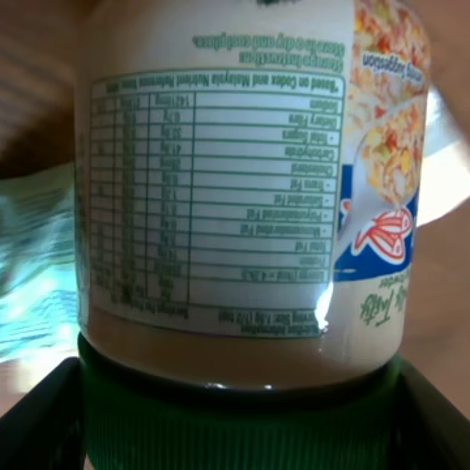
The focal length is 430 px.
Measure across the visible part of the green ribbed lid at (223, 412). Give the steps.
Actual span ~ 5.8 cm
Edges: (85, 403), (391, 424)
Span in the image = sqrt((391 - 85)**2 + (424 - 403)**2) = 307 px
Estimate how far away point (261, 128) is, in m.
0.064
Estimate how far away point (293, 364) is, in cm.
6.9
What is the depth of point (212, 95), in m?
0.064
